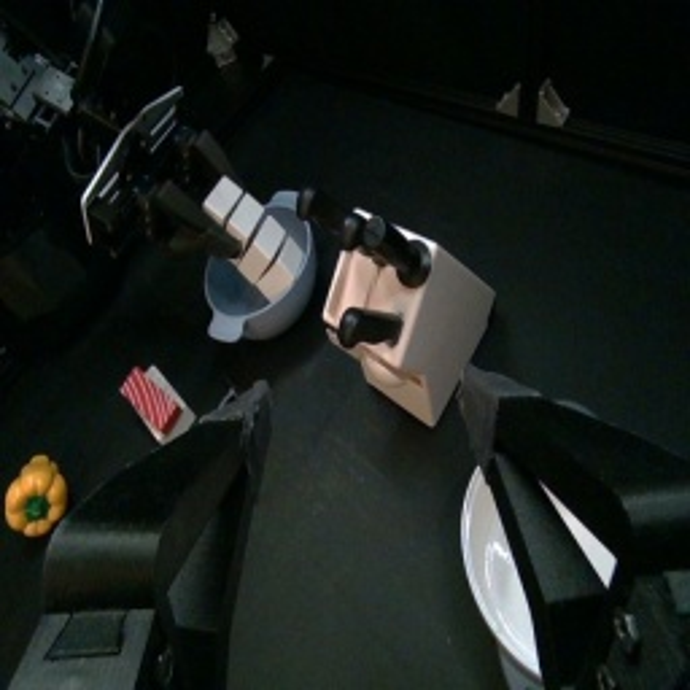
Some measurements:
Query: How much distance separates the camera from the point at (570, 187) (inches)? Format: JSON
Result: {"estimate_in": 19.0}
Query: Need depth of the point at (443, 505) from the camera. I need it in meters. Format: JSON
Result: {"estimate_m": 0.361}
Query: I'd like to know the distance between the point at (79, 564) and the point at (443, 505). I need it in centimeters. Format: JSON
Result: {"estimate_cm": 32.6}
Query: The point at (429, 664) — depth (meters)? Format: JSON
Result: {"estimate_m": 0.310}
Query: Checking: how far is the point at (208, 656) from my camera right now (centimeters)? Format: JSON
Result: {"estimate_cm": 9.8}
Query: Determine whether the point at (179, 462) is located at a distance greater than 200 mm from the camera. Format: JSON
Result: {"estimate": false}
